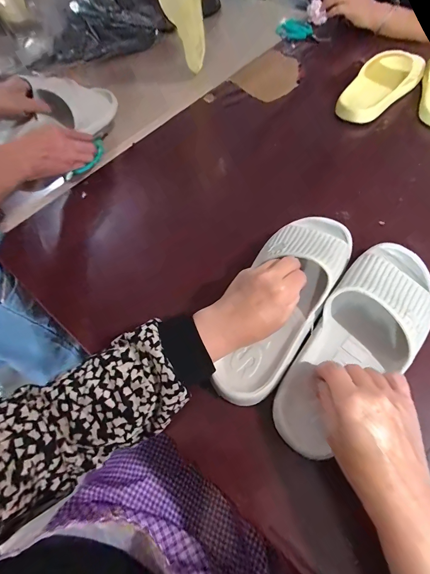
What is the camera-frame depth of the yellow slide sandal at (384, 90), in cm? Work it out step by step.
Opposite edges: (338, 118), (417, 55)
Physical span across the line of sight: about 20.0 cm
Span in pixels = sqrt((417 - 338)^2 + (118 - 55)^2) = 101 px
Focal length: about 300 px
Distance = focal length * physical span / span in pixels = 300 * 20.0 / 101 = 59.4 cm
